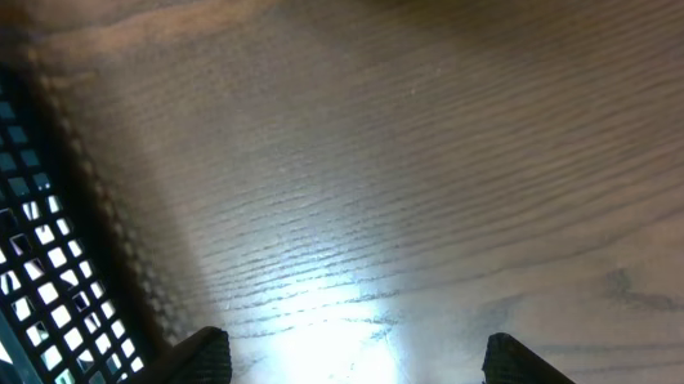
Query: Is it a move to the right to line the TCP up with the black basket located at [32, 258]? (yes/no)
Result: No
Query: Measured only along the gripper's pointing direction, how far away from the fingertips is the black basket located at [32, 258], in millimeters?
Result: 86
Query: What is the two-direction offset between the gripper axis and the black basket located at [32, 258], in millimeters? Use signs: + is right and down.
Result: (-143, 25)
